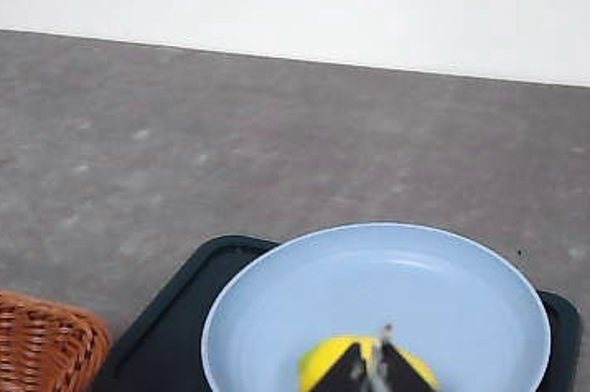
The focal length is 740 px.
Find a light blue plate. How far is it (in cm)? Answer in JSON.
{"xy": [458, 303], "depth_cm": 46.9}
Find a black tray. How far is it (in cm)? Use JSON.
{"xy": [150, 378], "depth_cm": 44.0}
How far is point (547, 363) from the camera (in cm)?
43.6
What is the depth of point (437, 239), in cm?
49.8
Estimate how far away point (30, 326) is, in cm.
40.8
